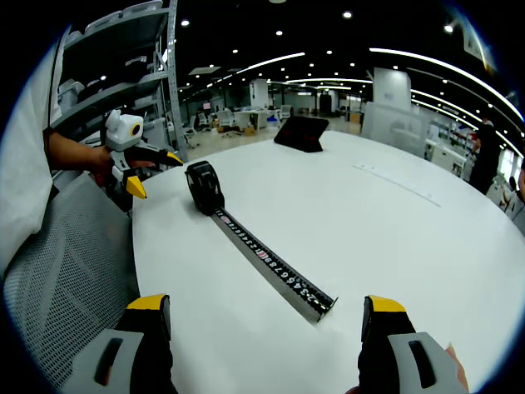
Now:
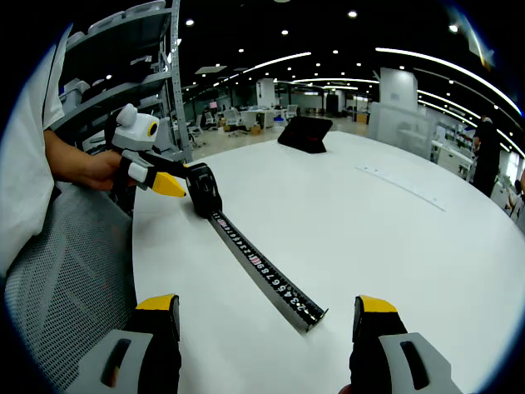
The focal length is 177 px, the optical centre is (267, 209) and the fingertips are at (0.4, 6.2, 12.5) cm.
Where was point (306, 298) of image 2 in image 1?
[315, 289]
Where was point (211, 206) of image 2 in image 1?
[214, 203]
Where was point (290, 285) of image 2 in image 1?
[299, 277]
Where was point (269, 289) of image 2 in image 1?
[277, 281]
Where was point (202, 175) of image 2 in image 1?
[205, 172]
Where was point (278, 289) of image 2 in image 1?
[287, 281]
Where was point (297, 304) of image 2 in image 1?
[307, 295]
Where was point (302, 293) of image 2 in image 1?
[311, 284]
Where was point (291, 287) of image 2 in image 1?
[300, 279]
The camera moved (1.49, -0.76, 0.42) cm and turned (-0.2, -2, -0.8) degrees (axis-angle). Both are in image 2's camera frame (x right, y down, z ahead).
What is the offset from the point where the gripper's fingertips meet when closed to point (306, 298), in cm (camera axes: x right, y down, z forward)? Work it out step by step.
Same point in image 1: (315, 289)
Lens distortion: too large to triangulate
Depth ≈ 15.7 cm
Right of the camera ≈ 3.9 cm
Down from the camera ≈ 8.9 cm
Offset = (right, down, depth) − fingertips = (3.9, 8.9, 15.7) − (0.4, 6.2, 12.5) = (3.5, 2.7, 3.2) cm
Between the fingers? no
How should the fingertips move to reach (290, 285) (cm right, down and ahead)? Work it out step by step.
Same point in image 1: (299, 277)
Lens distortion: small
Corrected for the turn = (299, 277) rotated by (0.2, 2, 0.8) degrees = (304, 277)
Disparity in x = 304 − 290 = 14 px
Pixels from centre = 304 − 267 = 37 px
Depth = (focal length × move right − pixels from centre × move ahead) / disparity = (177 × 1.49 − 37 × 0.42) / 14 = (263.73 − 15.54) / 14 = 248.19 / 14 = 17.7 cm
Right of the camera ≈ 2.6 cm
Down from the camera ≈ 8.1 cm
Offset = (right, down, depth) − fingertips = (2.6, 8.1, 17.7) − (0.4, 6.2, 12.5) = (2.2, 1.9, 5.2) cm
Between the fingers? no
